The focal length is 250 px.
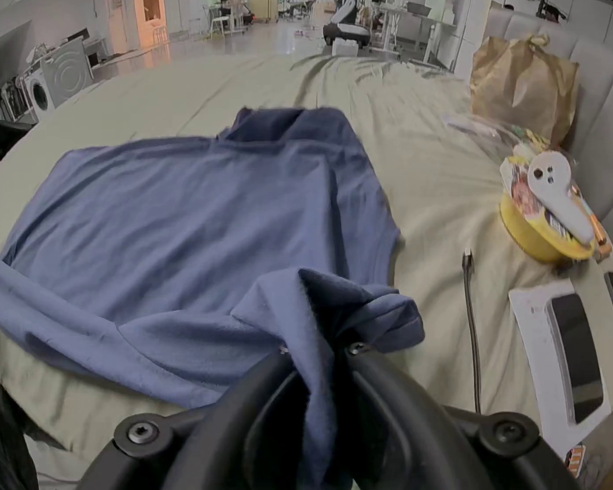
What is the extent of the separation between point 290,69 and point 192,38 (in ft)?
19.522

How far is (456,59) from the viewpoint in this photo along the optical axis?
2.188 m

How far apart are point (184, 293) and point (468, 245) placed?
31.3cm

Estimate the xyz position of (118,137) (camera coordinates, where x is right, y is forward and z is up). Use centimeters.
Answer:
(-40.2, 39.9, 21.3)

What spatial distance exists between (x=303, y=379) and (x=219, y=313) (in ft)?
0.496

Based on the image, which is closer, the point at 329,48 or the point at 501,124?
the point at 501,124

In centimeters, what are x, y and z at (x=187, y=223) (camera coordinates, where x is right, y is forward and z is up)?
(-13.9, 27.0, 2.3)

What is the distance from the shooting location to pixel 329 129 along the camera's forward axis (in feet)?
1.144

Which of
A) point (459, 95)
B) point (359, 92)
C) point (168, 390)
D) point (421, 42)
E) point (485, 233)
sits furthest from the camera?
point (421, 42)

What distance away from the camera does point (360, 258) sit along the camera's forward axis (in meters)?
0.244

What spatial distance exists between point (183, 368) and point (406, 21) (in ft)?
18.084

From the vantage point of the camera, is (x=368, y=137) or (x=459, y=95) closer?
(x=368, y=137)

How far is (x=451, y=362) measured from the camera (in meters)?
0.182

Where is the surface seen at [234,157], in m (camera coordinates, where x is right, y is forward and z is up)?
(-0.106, 0.336, 0.124)

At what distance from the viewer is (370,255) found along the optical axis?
0.800 feet

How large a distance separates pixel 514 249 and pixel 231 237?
34.9 cm

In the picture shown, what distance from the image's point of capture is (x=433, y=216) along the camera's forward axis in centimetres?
28.1

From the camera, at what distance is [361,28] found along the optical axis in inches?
104.11

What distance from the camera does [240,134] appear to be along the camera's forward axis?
332mm

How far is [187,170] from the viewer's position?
32.6 cm

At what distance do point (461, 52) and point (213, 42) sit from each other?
4.280m

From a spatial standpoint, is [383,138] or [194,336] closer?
[194,336]

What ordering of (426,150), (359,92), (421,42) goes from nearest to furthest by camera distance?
(426,150)
(359,92)
(421,42)
